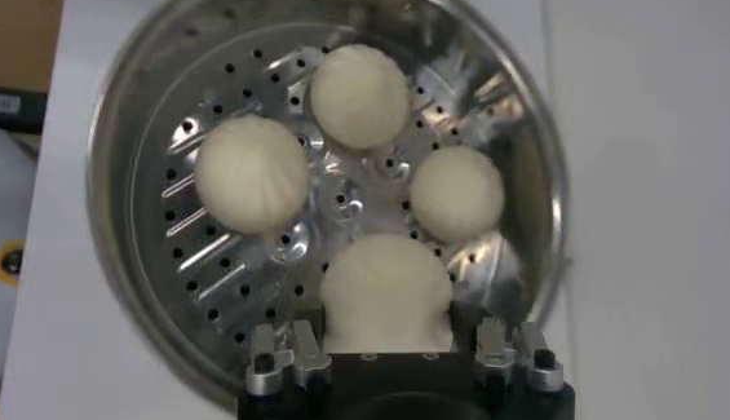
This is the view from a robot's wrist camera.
What distance separates point 410,25 from the camera? No need to be exact. Around 32 centimeters.
Who is nearer to the camera, point 166,78 or point 576,332? Point 166,78 is closest.
Is it more than 20 centimeters from the camera to point 166,299? yes
From the camera, how far is point 13,83? No need to be exact. Roughly 106 centimeters.
From the camera, how far is point 100,319? No need to be exact. Point 100,319 sits about 38 centimeters away.
What depth does the camera see point 370,166 at? No need to be exact. 33 centimeters or so.
